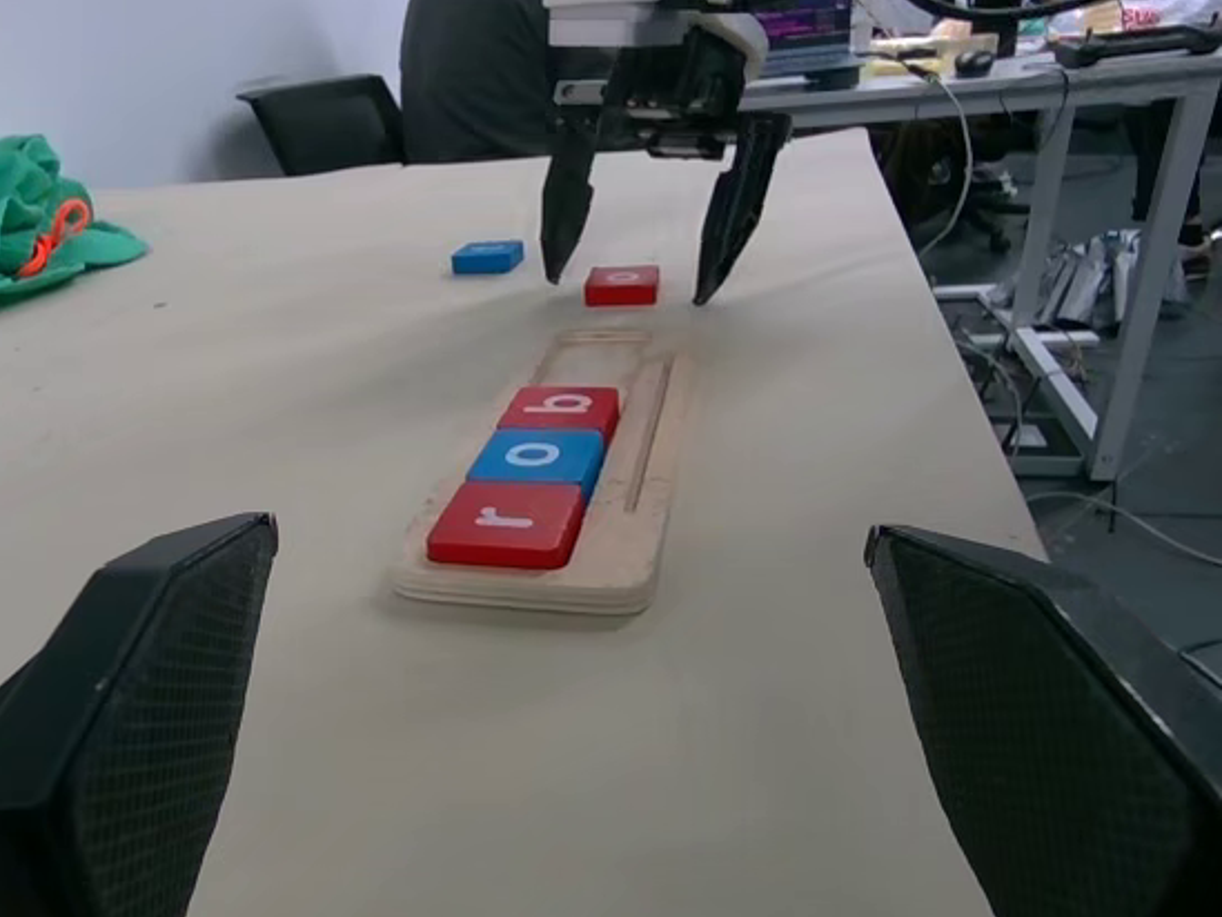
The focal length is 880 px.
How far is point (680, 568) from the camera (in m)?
0.203
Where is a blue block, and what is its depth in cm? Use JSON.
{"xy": [517, 455], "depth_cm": 23.0}
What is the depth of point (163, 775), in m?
0.068
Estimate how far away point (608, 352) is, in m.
0.305
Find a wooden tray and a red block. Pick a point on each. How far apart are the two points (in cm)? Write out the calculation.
Wooden tray: at (611, 577), depth ≈ 18.6 cm
Red block: at (497, 524), depth ≈ 20.1 cm
Gap across the image ≈ 2.7 cm
Depth gap = 20.1 − 18.6 = 1.5 cm
Straight-line distance = √(gap across the image² + depth gap²) = √(2.7² + 1.5²) = 3.1 cm
